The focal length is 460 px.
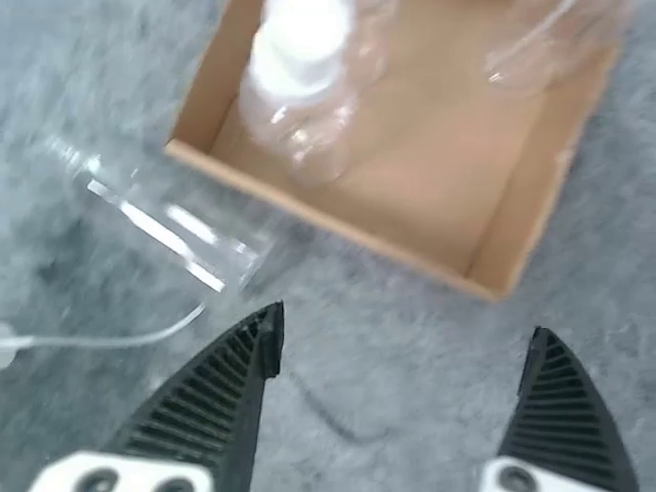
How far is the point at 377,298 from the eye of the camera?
0.241 metres

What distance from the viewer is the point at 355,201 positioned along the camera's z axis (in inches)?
9.61

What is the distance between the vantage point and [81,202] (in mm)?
245

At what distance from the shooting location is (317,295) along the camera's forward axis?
0.791ft

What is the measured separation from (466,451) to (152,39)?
27.4 centimetres

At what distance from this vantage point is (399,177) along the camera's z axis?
243mm

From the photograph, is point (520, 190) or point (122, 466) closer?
point (122, 466)

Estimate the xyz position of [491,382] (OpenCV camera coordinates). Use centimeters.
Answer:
(8.0, 7.0, 24.1)

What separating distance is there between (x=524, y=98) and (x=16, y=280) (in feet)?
0.932

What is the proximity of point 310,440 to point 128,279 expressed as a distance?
12.7 centimetres

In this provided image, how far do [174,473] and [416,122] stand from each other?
8.21 inches

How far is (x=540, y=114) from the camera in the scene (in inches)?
9.50

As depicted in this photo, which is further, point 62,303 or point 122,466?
point 62,303

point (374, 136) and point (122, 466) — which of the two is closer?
point (122, 466)

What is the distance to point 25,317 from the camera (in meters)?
0.245

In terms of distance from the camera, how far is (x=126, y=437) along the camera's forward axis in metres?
0.083

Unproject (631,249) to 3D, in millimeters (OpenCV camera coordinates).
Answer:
(153, 1, 241)

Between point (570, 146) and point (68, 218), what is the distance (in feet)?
0.819

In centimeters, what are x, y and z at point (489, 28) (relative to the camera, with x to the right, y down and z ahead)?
(8.0, -11.5, 24.4)

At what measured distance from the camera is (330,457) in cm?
24.2

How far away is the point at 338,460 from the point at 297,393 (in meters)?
0.041
